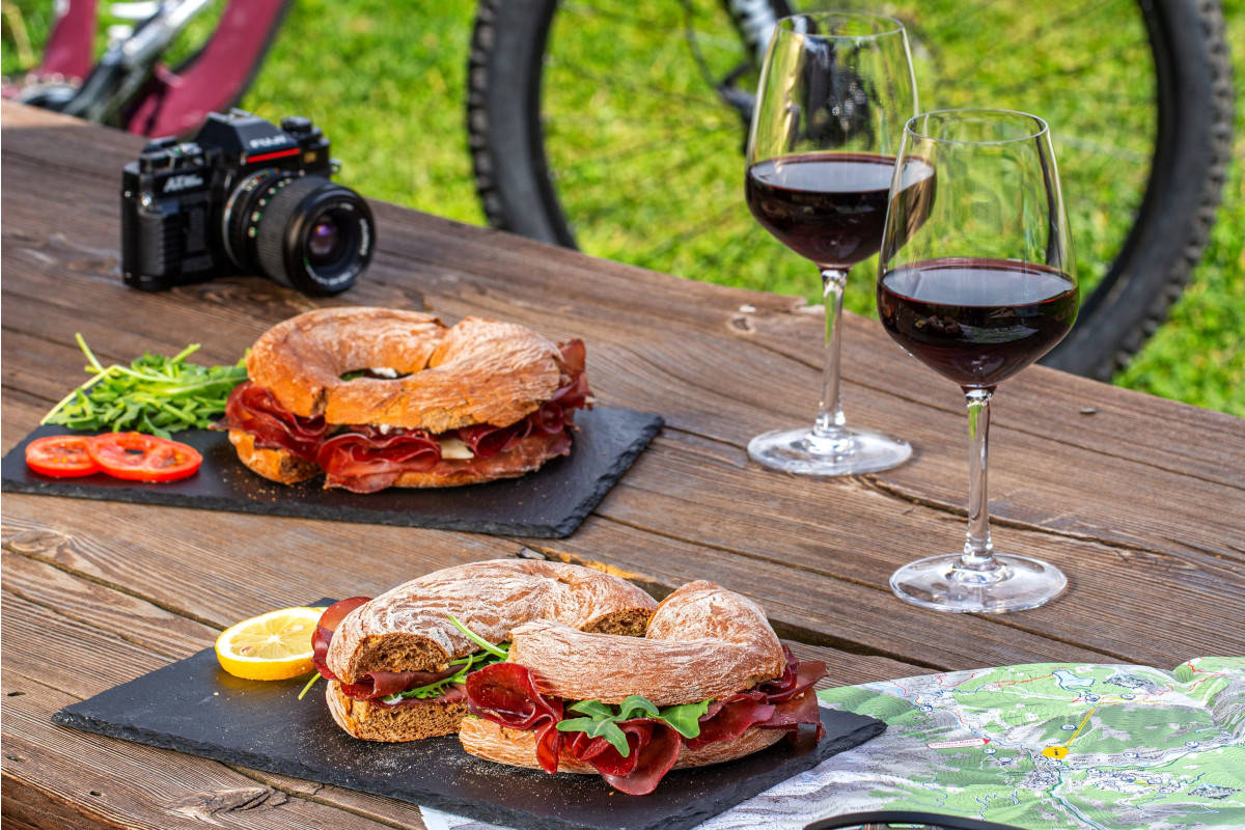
The actual distance between point x=714, y=554 and the wine glass at x=975, y=307 is close to 19.6 centimetres.
The distance between the lens and the wine glass at x=975, y=307 is 94.6 centimetres.
Relative to the camera, the bresaola sandwich at x=565, y=672 sits at a depth of 84.0 centimetres.
